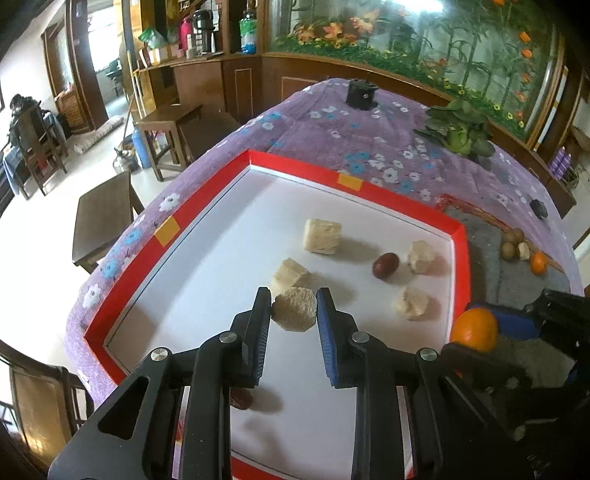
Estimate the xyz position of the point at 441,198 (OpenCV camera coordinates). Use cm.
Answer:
(20.1, -5.8, 25.5)

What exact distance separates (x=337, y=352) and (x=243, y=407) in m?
0.084

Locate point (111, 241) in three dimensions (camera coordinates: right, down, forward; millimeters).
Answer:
(-528, 2, 508)

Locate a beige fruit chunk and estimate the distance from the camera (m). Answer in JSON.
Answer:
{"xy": [295, 313], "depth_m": 0.116}

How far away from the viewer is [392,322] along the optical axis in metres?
0.156

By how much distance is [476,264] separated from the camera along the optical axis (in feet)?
0.644

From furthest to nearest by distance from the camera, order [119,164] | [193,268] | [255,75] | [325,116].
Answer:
1. [119,164]
2. [255,75]
3. [325,116]
4. [193,268]

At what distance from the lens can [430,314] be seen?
160 millimetres

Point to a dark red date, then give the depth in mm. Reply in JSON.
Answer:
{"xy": [385, 265], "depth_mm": 168}

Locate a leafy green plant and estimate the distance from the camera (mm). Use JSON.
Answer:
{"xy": [461, 129], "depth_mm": 310}

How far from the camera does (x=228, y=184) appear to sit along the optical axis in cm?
23.9

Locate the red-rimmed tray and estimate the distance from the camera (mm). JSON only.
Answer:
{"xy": [354, 194], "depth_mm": 232}

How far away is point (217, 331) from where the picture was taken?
150mm

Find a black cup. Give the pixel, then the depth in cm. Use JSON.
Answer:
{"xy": [361, 94], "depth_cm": 39.6}

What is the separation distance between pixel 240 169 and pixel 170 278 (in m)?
0.146

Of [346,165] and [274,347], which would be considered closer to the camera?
[274,347]

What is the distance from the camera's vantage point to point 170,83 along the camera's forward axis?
1.425m

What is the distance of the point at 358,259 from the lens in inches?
7.50

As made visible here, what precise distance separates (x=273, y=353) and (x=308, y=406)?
0.045 m

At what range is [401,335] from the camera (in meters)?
0.150

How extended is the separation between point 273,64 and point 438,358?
1489 mm

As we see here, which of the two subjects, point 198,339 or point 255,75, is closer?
point 198,339
